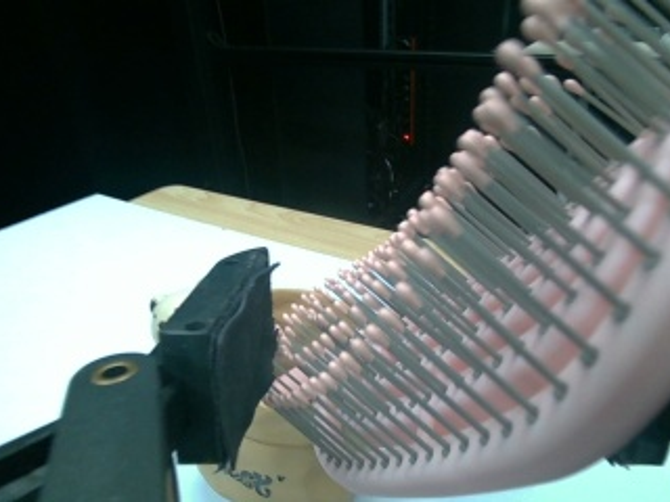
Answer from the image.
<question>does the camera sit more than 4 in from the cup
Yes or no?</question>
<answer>yes</answer>
